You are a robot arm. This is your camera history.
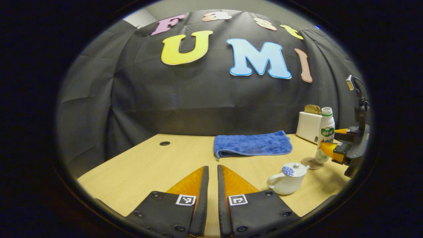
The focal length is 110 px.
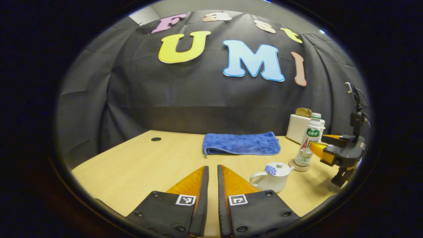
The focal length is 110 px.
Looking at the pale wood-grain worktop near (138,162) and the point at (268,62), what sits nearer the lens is the pale wood-grain worktop near (138,162).
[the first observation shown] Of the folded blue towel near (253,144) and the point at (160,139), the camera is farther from the point at (160,139).
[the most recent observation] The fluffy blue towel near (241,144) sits 43.5 cm from the camera.
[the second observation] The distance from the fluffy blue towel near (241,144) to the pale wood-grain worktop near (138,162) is 41.7 cm.
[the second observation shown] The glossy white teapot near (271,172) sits 16.8 cm from the camera.
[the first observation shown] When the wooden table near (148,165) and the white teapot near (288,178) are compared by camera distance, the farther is the wooden table.
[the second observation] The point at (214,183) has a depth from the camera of 22.5 cm.
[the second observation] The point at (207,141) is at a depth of 45.8 cm.
